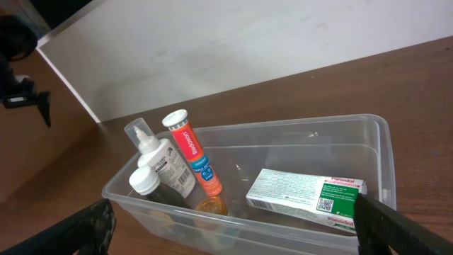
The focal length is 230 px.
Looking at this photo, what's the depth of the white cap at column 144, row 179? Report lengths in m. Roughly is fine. 0.26 metres
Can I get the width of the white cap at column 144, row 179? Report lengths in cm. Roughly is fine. 3 centimetres
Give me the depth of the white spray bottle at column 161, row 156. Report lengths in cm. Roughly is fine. 33 centimetres
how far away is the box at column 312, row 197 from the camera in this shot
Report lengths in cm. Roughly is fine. 24 centimetres
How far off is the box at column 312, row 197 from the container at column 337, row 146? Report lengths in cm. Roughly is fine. 6 centimetres
